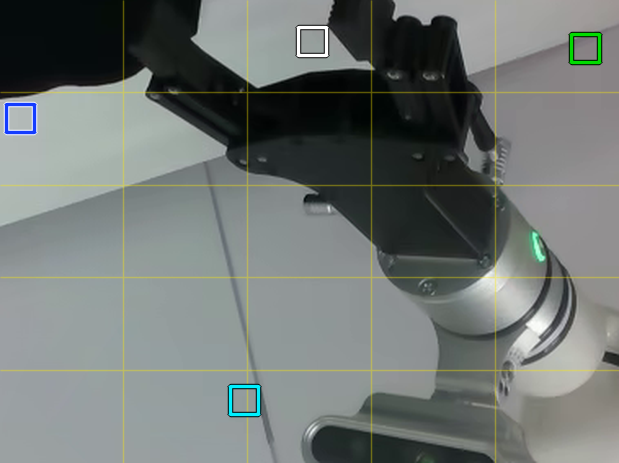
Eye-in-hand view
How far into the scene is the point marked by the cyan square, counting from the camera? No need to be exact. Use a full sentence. The photo places the point marked by the cyan square at a depth of 79 cm.
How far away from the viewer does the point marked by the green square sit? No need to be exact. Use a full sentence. As far as I can tell, the point marked by the green square is 83 cm from the camera.
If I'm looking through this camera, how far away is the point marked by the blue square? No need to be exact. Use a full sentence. The z-distance from the camera to the point marked by the blue square is 65 cm.
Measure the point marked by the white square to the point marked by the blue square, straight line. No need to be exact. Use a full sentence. The 3D distance between the point marked by the white square and the point marked by the blue square comes to 20 cm.
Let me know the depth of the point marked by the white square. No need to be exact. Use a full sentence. From the viewpoint of this photo, the point marked by the white square is 66 cm away.
